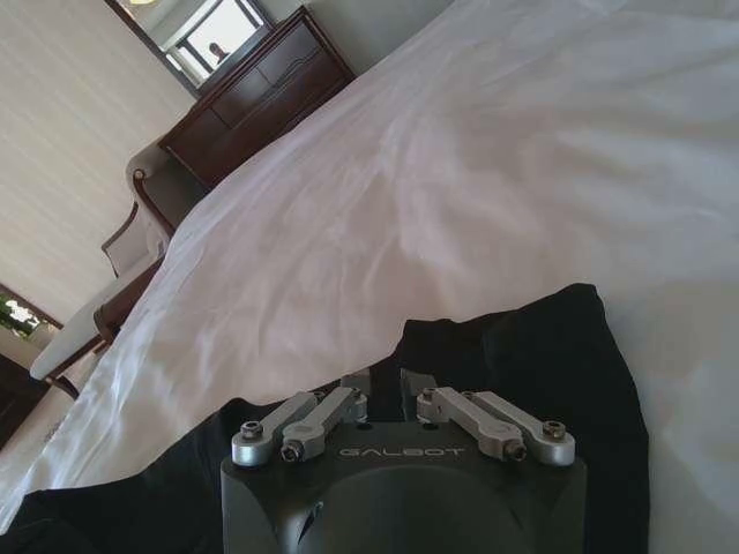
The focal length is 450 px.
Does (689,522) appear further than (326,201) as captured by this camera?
No

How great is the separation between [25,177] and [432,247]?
3.84 meters

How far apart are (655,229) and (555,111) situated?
0.530 ft

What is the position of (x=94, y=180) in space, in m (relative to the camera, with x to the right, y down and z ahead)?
(-1.945, -0.721, 3.225)

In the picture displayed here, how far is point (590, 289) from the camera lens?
0.702ft

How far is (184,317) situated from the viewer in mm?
596

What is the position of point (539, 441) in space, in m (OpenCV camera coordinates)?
(0.046, 0.042, 0.117)

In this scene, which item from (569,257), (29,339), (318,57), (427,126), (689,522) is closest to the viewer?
(689,522)

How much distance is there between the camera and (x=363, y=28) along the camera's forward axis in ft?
9.13

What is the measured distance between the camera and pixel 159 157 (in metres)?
2.63

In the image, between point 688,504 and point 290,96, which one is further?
point 290,96

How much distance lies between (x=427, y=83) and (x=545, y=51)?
0.19m

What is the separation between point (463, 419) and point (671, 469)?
0.08 m

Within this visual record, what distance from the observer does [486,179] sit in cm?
33.6

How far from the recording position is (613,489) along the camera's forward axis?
15.6 centimetres

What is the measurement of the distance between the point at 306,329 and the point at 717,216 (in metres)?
0.27

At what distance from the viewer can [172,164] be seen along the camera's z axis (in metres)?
2.80

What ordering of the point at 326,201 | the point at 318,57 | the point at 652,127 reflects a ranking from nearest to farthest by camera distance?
the point at 652,127, the point at 326,201, the point at 318,57

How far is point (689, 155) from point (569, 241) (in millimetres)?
74

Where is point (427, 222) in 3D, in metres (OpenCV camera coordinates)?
(0.050, -0.046, 0.356)

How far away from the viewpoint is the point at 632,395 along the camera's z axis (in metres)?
0.17

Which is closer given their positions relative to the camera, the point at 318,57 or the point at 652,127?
the point at 652,127

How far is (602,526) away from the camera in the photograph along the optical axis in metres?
0.15
